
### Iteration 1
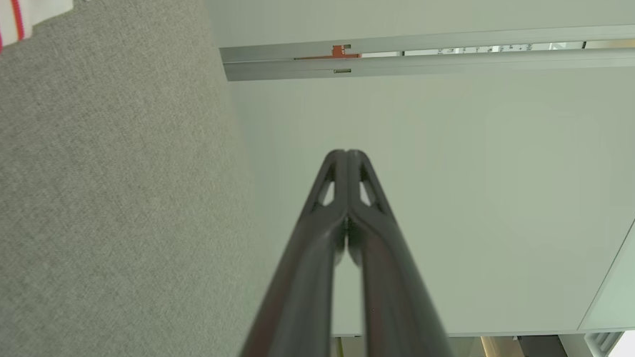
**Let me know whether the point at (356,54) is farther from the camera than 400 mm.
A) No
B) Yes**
B)

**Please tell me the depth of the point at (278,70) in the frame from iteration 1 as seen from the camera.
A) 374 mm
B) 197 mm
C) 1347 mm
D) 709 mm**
D)


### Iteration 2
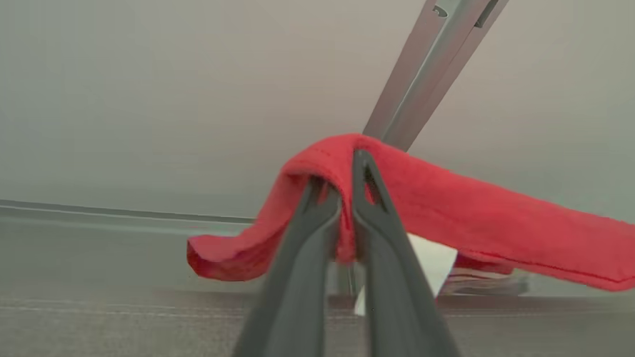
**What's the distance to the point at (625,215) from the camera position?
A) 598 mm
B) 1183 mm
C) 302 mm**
A)

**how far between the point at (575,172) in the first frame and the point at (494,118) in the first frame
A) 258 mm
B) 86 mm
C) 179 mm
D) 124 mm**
A)

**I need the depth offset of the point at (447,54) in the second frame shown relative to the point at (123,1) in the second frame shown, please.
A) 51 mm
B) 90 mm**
A)

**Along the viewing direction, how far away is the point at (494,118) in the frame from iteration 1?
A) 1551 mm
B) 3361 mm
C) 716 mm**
C)

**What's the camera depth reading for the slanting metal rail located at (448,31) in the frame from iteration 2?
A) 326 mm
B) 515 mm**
A)

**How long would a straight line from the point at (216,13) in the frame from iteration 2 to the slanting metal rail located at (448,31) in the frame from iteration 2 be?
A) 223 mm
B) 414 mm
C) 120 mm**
A)

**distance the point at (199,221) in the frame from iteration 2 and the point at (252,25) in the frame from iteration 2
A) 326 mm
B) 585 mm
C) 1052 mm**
A)

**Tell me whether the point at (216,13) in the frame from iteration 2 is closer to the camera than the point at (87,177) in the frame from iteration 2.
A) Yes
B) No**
A)

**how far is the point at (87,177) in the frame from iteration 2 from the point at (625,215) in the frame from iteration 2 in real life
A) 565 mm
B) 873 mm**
B)

